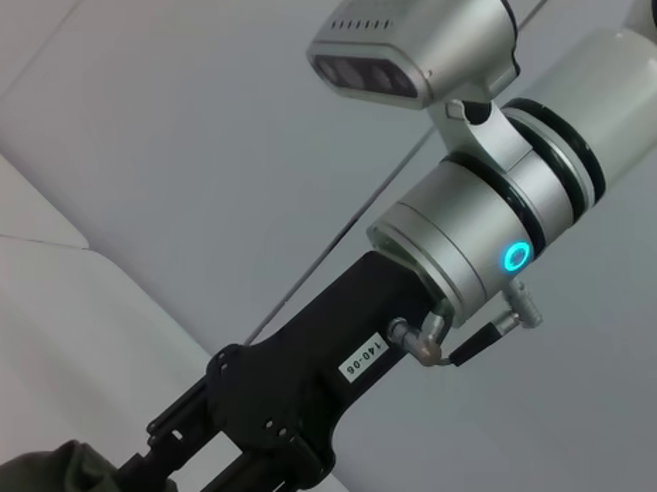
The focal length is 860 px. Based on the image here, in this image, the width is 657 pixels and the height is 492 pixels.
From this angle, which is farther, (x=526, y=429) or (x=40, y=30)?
(x=40, y=30)

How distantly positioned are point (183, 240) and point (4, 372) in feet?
1.190

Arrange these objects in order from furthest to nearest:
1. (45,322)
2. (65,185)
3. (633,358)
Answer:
(65,185), (633,358), (45,322)

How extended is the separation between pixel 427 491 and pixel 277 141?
36.9cm

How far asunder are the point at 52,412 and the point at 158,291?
35.6 cm

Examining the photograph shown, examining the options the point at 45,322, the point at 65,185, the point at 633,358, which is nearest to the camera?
the point at 45,322

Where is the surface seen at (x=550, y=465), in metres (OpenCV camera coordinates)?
(0.202, 0.201, 0.785)

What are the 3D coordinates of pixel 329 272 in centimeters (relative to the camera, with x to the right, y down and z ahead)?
(0.1, 2.6, 83.8)

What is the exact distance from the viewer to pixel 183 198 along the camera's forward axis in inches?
34.46

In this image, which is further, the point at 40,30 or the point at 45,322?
the point at 40,30

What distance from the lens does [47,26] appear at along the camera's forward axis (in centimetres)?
91.8

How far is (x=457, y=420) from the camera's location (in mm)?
804

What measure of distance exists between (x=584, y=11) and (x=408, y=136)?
19.3cm

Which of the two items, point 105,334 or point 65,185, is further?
point 65,185

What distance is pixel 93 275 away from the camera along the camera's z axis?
800mm

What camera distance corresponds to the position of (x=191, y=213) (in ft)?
2.864

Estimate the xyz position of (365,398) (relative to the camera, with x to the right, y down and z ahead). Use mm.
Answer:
(36, 147, 824)

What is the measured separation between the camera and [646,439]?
76.9 cm

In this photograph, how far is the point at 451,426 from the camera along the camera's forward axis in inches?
31.71

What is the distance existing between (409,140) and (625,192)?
20.2 cm

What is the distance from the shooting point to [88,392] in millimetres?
582

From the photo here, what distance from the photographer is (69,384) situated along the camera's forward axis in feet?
1.886

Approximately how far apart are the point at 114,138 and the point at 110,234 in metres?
0.100
